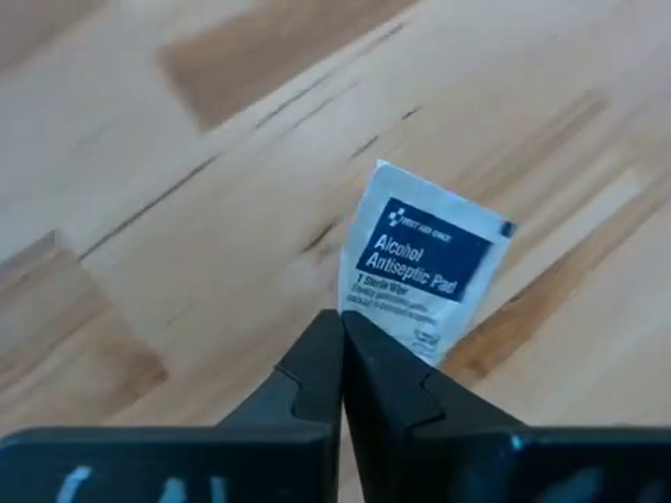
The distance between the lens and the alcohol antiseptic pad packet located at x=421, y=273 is 12 cm.
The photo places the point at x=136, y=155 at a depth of 10 cm.
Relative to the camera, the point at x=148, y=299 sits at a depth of 10 cm.
